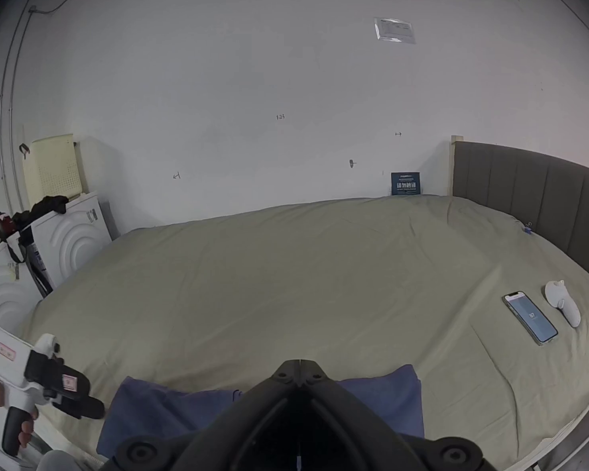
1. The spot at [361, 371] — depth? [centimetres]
26.5 cm or so.
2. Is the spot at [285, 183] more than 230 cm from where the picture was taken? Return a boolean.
false
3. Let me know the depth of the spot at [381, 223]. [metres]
I'd estimate 0.748 m.
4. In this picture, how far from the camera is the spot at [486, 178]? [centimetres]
I'd say 74.4 cm.
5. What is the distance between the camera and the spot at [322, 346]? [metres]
Maybe 0.317 m.
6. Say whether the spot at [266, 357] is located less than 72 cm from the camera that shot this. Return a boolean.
true
